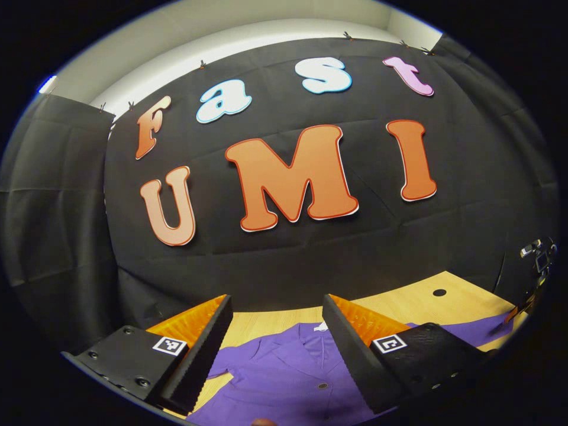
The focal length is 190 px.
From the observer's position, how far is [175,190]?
1.613ft

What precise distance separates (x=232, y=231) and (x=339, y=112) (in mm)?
454

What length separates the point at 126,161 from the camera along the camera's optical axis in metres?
0.502

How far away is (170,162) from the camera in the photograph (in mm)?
485

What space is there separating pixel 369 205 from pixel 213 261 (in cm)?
46.2

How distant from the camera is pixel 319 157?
42.4cm

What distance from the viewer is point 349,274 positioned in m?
0.467

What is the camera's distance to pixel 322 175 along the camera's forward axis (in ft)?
1.407

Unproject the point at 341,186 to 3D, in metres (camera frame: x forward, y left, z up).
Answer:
(0.430, -0.135, 0.073)

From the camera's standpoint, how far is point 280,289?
1.618 ft

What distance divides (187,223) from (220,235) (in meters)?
0.114

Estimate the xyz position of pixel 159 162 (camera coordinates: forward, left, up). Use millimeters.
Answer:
(489, 394, 187)

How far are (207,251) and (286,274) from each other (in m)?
0.235

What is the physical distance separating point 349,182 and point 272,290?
0.390 metres

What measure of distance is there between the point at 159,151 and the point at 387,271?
0.808m

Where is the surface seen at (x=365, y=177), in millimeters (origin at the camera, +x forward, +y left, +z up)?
(428, -202, 99)

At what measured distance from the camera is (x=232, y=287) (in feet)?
1.676

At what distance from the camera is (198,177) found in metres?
0.482
